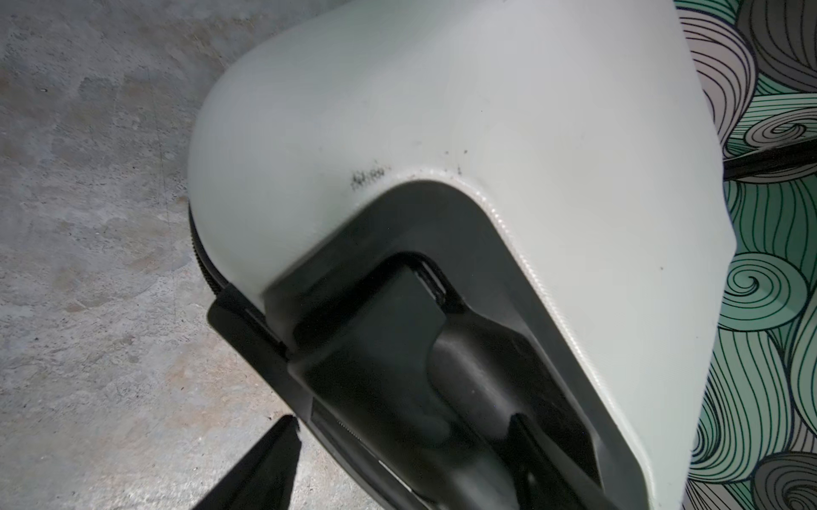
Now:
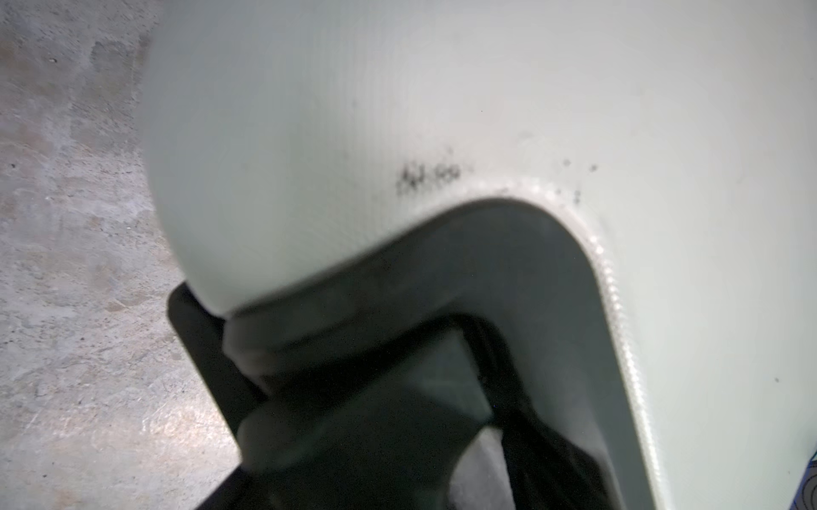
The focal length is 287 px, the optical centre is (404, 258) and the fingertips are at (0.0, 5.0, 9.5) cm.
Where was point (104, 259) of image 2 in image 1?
[69, 261]
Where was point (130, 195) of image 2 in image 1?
[102, 204]
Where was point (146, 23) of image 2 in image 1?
[131, 65]
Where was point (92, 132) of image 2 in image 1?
[72, 149]
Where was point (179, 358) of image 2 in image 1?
[136, 361]
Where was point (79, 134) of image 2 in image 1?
[59, 150]
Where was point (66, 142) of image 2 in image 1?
[46, 156]
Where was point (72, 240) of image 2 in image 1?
[39, 242]
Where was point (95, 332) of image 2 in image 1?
[50, 332]
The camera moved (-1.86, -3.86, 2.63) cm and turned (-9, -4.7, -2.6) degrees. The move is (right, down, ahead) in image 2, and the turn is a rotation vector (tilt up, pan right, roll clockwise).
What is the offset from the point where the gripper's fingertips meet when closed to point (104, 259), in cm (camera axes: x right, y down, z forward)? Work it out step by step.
Same point in image 1: (69, 261)
Lens distortion: small
With the camera's turn undone = (69, 261) rotated by (9, 4.7, 2.6) degrees = (117, 204)
Shift in y = 204 − 259 = -55 px
Pixels from centre = 204 − 258 = -54 px
Depth = (focal length × move down − pixels from centre × move ahead) ÷ shift = (287 × (-3.86) − (-54) × 2.63) ÷ (-55) = (-1107.82 − (-142.02)) ÷ (-55) = -965.8 ÷ (-55) = 17.6 cm
Right of the camera = (x − centre x) × depth ÷ focal length = (104 − 404) × 17.6 ÷ 287 = -18.4 cm
Down from the camera = (y − centre y) × depth ÷ focal length = (259 − 258) × 17.6 ÷ 287 = 0.1 cm
From the fingertips = (right, down, depth) − fingertips = (-18.4, 0.1, 17.6) − (0.0, 5.0, 9.5) = (-18.4, -4.9, 8.1) cm
If I closed now, would that point be between the fingertips? no
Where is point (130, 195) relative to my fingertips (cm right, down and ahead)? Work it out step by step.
Same point in image 1: (102, 204)
Lens distortion: small
With the camera's turn undone = (102, 204) rotated by (9, 4.7, 2.6) degrees = (140, 149)
Shift in y = 149 − 195 = -46 px
Pixels from centre = 149 − 258 = -109 px
Depth = (focal length × move down − pixels from centre × move ahead) ÷ shift = (287 × (-3.86) − (-109) × 2.63) ÷ (-46) = (-1107.82 − (-286.67)) ÷ (-46) = -821.15 ÷ (-46) = 17.9 cm
Right of the camera ≈ -17.1 cm
Down from the camera ≈ -3.7 cm
From the fingertips = (right, down, depth) − fingertips = (-17.1, -3.7, 17.9) − (0.0, 5.0, 9.5) = (-17.1, -8.7, 8.4) cm
If I closed now, would that point be between the fingertips? no
